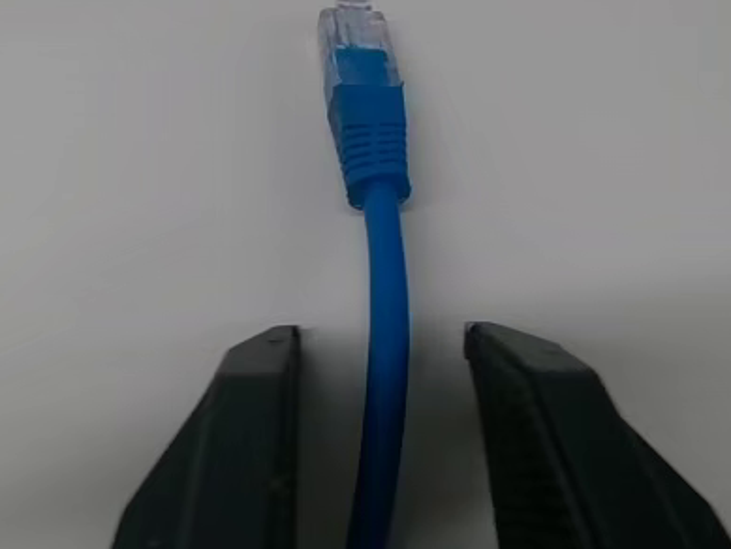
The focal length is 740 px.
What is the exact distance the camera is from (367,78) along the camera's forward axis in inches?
4.12

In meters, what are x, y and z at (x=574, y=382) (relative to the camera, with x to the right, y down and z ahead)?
(0.021, 0.011, 0.076)

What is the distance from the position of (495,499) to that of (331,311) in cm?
3.4

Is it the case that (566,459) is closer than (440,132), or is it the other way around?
(566,459)

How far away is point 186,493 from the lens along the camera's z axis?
64 mm

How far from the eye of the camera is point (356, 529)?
8.4cm

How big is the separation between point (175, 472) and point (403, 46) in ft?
0.260

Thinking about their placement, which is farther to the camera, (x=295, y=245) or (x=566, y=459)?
(x=295, y=245)

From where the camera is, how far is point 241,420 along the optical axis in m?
0.070

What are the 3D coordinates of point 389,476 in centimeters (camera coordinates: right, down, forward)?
(0.3, 2.3, 8.5)

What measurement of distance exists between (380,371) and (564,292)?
33 mm

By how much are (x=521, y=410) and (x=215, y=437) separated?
1.20 inches

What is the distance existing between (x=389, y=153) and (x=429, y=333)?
0.082 ft

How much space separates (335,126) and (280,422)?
51 mm

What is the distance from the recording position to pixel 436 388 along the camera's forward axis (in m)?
0.100

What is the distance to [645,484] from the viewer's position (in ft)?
0.218

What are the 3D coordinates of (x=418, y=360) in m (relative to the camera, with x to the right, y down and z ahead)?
(0.007, 0.012, 0.101)

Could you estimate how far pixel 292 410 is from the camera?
0.261 ft

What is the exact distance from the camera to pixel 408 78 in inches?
4.63

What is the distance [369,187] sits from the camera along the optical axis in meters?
0.099
